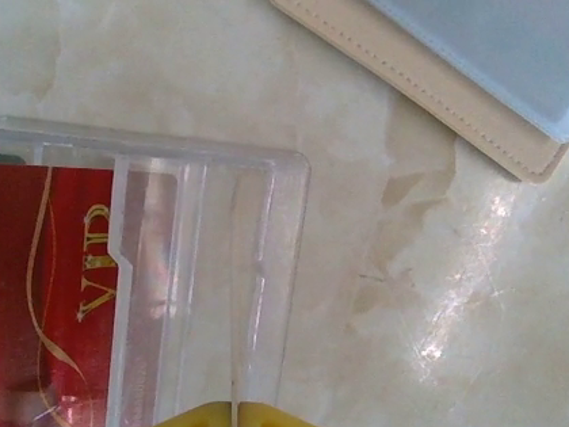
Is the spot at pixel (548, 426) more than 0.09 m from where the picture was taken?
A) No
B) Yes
B
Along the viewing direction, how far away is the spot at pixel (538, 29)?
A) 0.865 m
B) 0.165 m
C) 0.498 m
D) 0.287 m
B
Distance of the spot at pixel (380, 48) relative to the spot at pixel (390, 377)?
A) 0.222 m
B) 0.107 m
B
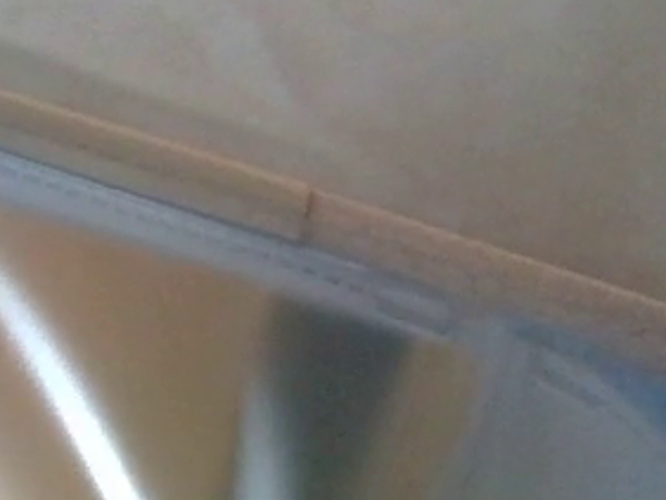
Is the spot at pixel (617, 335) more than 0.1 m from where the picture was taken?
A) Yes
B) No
B
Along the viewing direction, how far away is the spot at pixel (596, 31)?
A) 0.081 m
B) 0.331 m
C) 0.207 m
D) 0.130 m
A
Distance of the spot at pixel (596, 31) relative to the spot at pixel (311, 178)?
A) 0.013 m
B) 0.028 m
B
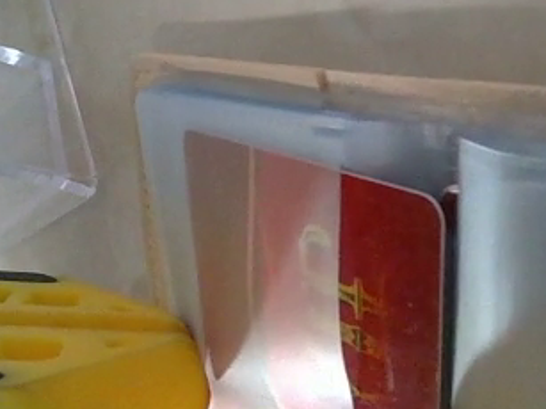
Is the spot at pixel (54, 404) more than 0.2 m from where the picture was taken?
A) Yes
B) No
B
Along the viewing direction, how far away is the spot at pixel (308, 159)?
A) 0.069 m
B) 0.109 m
B
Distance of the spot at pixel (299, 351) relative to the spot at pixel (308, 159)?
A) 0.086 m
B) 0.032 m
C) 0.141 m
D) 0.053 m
B
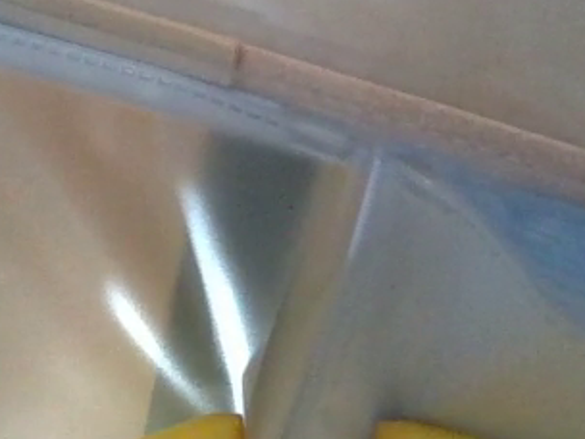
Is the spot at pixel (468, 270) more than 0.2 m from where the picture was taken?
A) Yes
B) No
B
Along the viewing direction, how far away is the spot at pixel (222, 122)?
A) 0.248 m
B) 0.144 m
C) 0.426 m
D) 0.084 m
D
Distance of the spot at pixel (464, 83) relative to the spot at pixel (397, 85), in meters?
0.007 m
